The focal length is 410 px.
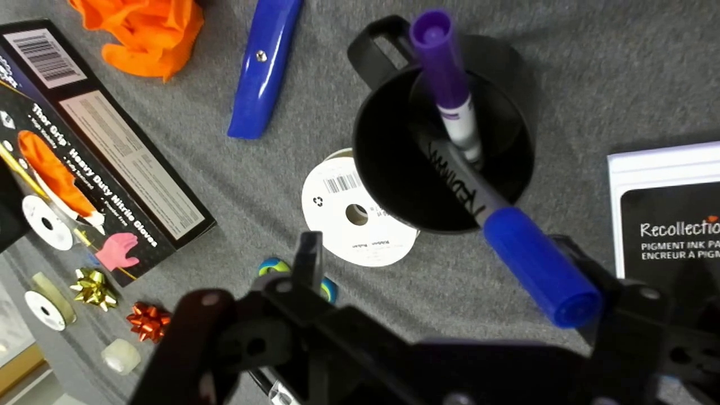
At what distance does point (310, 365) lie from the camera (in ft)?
0.320

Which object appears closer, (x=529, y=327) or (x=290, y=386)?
(x=290, y=386)

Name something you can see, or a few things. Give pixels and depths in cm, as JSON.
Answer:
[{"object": "blue cap", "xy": [540, 266], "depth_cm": 13.9}]

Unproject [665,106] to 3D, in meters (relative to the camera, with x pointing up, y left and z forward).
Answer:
(0.054, -0.167, 0.227)

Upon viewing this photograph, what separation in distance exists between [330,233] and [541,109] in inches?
7.57

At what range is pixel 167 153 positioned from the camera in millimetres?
419

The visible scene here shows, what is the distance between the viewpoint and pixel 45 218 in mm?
556

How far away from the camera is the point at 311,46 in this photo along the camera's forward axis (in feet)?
0.984

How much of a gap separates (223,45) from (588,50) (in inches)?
10.25

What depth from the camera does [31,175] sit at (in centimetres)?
42.7

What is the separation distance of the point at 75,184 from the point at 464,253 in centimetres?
37.2

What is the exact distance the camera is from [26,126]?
39.0cm

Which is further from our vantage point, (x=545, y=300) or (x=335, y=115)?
(x=335, y=115)

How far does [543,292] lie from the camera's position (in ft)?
0.439

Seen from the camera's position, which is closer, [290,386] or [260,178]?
[290,386]

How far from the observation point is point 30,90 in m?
0.366

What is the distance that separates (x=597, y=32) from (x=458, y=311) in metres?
0.236

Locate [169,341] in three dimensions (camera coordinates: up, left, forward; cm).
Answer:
(-3.1, 4.3, 9.2)
